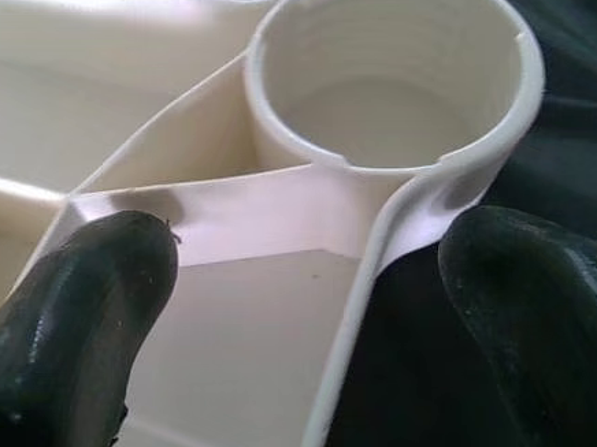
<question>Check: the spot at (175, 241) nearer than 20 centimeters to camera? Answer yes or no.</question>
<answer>yes</answer>
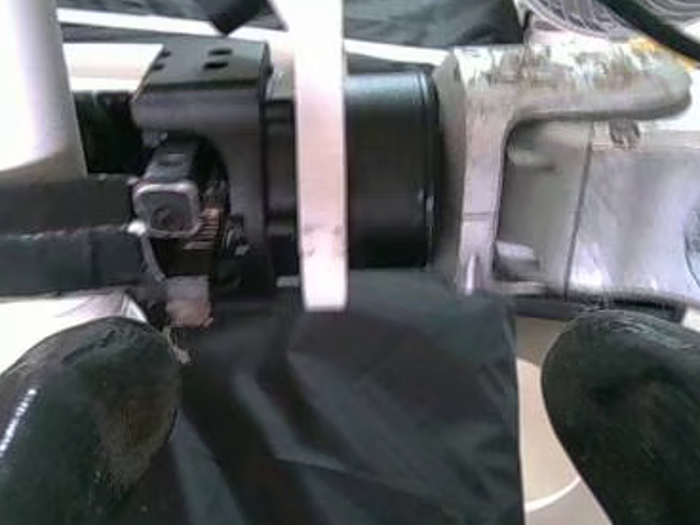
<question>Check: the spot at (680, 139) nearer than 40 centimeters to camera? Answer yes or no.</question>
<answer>yes</answer>
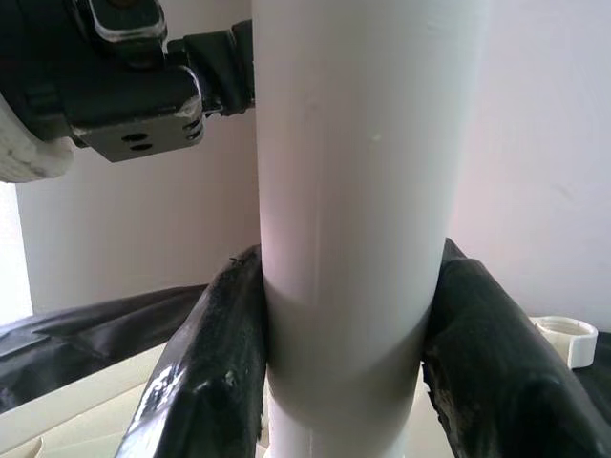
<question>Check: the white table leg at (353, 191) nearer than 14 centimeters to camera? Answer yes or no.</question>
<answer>yes</answer>
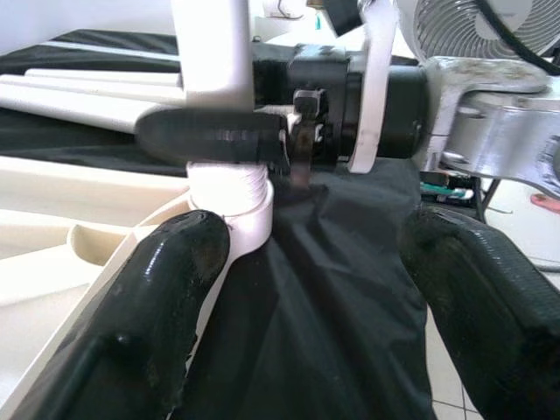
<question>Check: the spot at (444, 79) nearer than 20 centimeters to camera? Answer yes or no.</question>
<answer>yes</answer>
